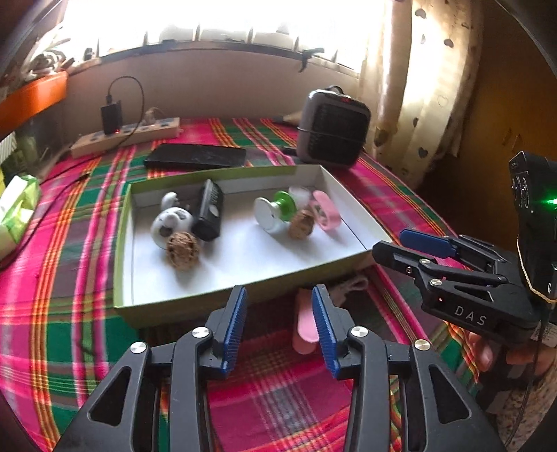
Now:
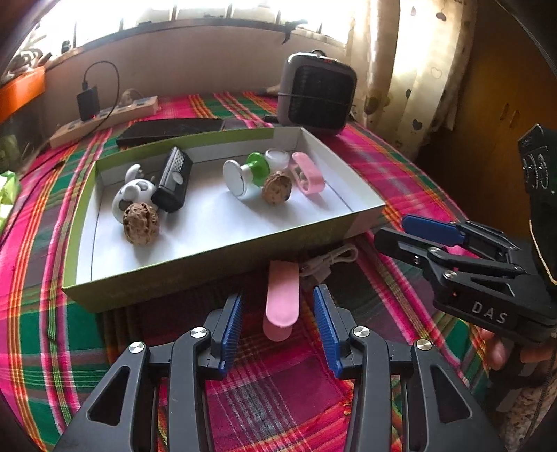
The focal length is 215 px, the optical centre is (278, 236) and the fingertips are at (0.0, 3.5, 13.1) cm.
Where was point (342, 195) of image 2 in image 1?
[355, 231]
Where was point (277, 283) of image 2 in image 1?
[305, 308]
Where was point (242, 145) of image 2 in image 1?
[268, 181]
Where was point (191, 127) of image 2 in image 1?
[217, 155]
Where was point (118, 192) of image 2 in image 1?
[157, 218]
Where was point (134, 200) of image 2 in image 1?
[174, 228]
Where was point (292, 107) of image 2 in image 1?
[311, 143]
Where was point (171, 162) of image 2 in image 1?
[207, 194]
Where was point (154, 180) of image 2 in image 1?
[190, 210]
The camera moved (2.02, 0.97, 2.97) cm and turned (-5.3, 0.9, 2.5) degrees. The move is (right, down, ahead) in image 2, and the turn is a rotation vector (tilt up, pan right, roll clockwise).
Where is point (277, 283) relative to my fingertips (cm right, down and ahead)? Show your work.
Same point in image 1: (305, 308)
Lens distortion: too large to triangulate
Depth by eye ≈ 12.0 cm
Right of the camera = (x - centre x) · depth / focal length = (277 - 278) · 12.0 / 215 = -0.1 cm
Down from the camera = (y - centre y) · depth / focal length = (283 - 236) · 12.0 / 215 = 2.6 cm
From the fingertips = (right, down, depth) - fingertips = (-0.1, 2.6, 12.0) - (0.0, 3.5, 13.1) = (-0.1, -0.9, -1.1) cm
If I closed now, would that point be between the fingertips? maybe
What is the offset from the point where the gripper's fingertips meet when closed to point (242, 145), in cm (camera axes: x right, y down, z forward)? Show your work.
Same point in image 1: (268, 181)
Lens distortion: too large to triangulate
Depth by eye ≈ 22.3 cm
Right of the camera ≈ -4.1 cm
Down from the camera ≈ -10.1 cm
From the fingertips = (right, down, depth) - fingertips = (-4.1, -10.1, 22.3) - (0.0, 3.5, 13.1) = (-4.1, -13.6, 9.2) cm
If I closed now, would that point be between the fingertips? no
